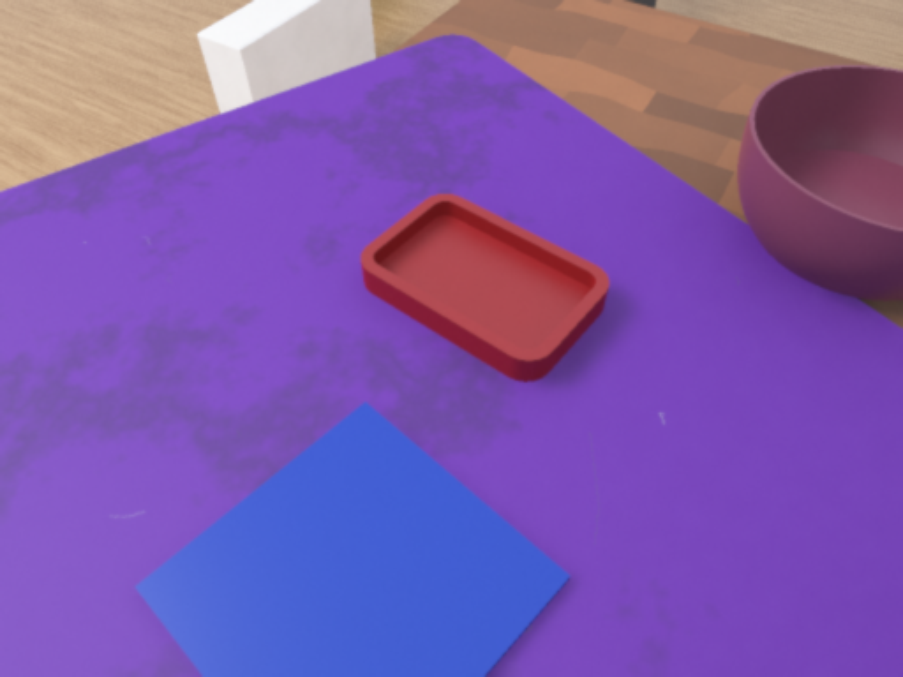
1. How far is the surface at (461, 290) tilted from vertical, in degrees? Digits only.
90
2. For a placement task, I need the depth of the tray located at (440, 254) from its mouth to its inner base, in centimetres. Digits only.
0.8
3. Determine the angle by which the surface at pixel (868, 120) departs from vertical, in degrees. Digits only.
14
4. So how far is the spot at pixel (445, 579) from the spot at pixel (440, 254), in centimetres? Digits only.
13.8
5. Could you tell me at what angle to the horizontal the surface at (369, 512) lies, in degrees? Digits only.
0
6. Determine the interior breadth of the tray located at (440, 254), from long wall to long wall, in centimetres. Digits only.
4.9
